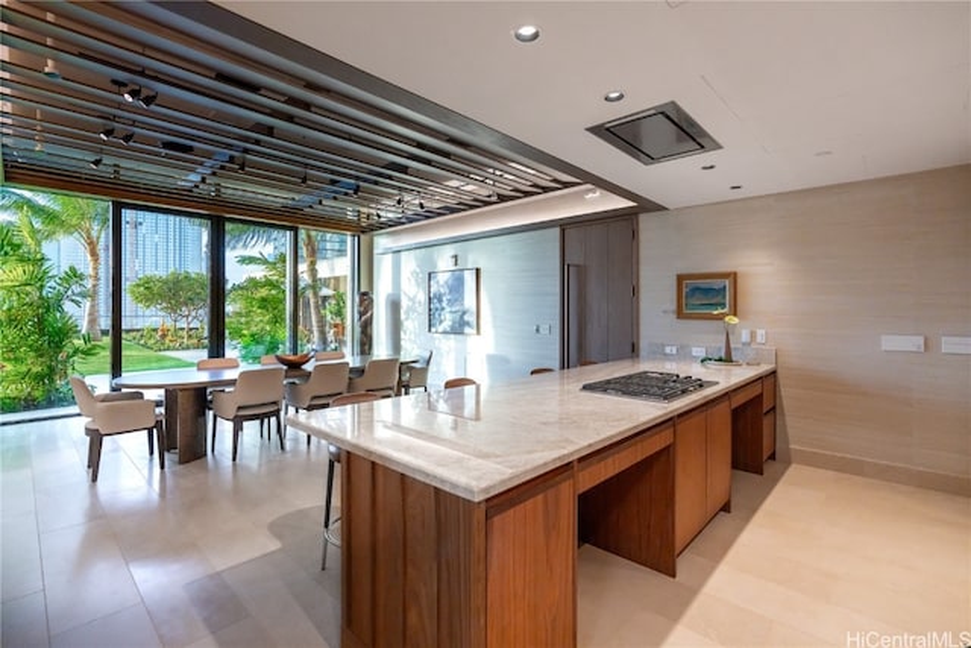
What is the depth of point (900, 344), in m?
3.49
